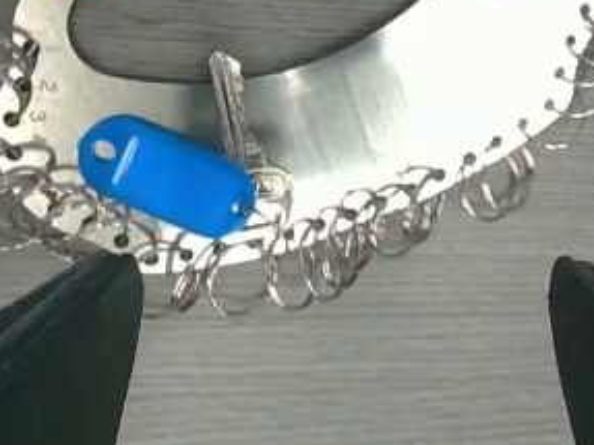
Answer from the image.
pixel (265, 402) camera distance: 0.254 m
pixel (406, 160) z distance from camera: 0.234 m
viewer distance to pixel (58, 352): 0.112 m
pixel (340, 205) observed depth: 0.236 m
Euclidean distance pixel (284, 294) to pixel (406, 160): 0.054 m
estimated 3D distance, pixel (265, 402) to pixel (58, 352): 0.148 m
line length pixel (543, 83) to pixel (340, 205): 0.069 m
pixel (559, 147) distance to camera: 0.243 m
